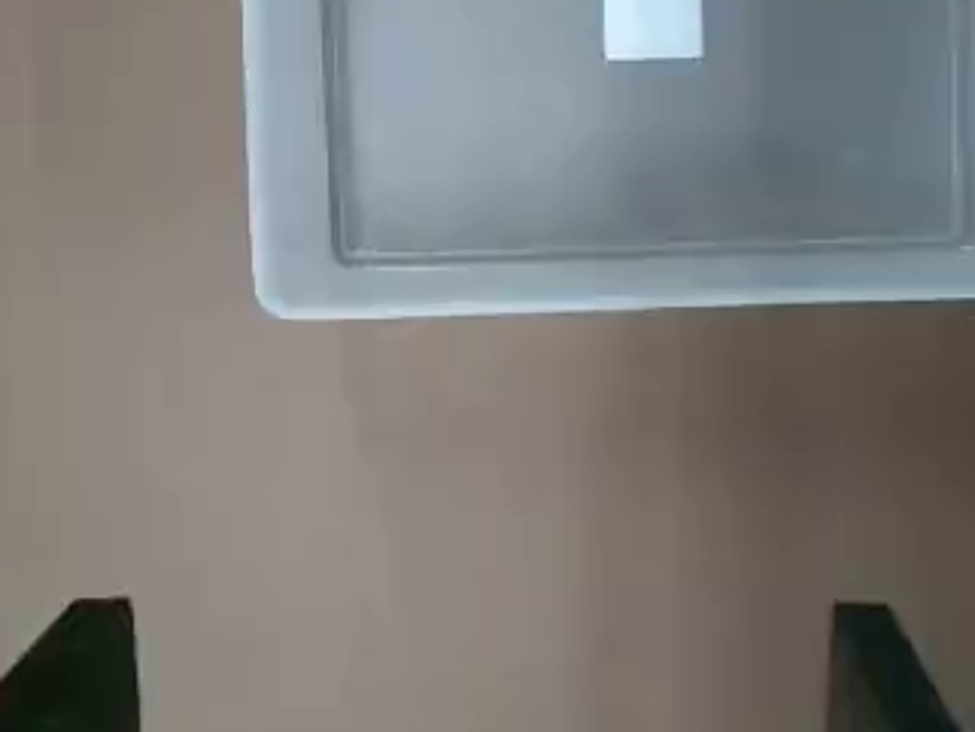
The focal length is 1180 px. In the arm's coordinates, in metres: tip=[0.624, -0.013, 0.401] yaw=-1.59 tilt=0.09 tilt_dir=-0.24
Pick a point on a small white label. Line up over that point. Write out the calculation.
Small white label: pixel (651, 16)
Spot straight below the gripper: (532, 313)
Error right in the picture ≈ 0.055 m
Error up in the picture ≈ 0.139 m
Picture right, in the arm's axes = (cos(yaw), sin(yaw)) = (cos(-1.59), sin(-1.59)) = (-0.019, -1.000)
Picture up, in the arm's axes = (-sin(yaw), cos(yaw)) = (1.000, -0.019)
Move = error right × picture right + error up × picture up = 0.055 × (-0.019, -1.000) + 0.139 × (1.000, -0.019) = (0.138, -0.058) m
Target = tip + move = (0.624, -0.013) + (0.138, -0.058) = (0.762, -0.071) m
Length of the move = √(0.138² + (-0.058)²) = 0.150 m
Lined up before moving (within 0.02 m)? 0.150 ≥ 0.02, so no
